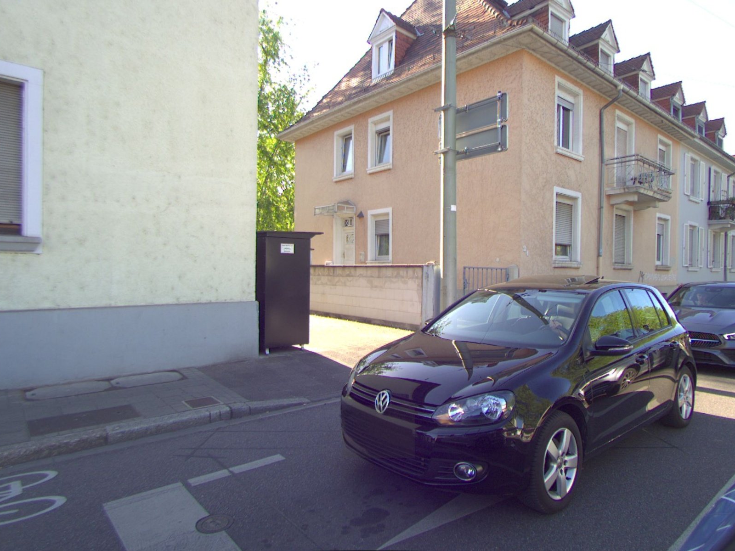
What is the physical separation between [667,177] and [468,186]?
8.23 m

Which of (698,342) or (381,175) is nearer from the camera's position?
(698,342)

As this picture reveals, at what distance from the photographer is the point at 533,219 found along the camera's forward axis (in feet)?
40.8

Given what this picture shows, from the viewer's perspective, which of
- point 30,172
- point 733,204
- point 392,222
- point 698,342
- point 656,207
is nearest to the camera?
point 30,172

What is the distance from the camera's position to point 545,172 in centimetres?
1274

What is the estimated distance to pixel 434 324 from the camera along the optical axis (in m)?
4.35

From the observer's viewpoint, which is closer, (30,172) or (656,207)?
(30,172)

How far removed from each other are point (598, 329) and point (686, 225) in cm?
2099

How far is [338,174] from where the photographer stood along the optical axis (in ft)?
59.6

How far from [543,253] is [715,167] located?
56.8ft

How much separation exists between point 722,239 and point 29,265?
30.4 metres

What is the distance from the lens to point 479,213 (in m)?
13.1

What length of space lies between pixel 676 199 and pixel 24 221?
74.6ft

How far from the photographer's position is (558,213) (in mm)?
13540

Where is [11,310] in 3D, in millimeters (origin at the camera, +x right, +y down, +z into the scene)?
(-4081, 389, 5259)

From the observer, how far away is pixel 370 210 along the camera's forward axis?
1684cm

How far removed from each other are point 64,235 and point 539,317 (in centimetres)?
569

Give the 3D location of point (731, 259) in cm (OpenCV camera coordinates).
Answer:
(2046, -88, 2551)

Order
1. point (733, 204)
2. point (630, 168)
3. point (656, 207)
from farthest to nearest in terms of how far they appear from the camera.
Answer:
point (733, 204), point (656, 207), point (630, 168)

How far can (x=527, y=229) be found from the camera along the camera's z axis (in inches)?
482

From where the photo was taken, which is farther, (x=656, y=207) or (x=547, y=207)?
(x=656, y=207)

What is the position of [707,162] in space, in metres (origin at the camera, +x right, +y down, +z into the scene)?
(16.84, -5.38, 22.43)

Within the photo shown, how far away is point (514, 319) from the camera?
5.28m
